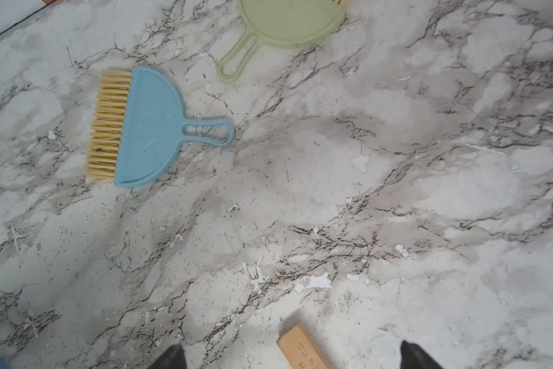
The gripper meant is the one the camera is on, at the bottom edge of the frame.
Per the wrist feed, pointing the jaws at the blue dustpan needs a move up.
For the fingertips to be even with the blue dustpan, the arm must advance 217 millimeters.
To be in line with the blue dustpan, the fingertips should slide 137 millimeters left.
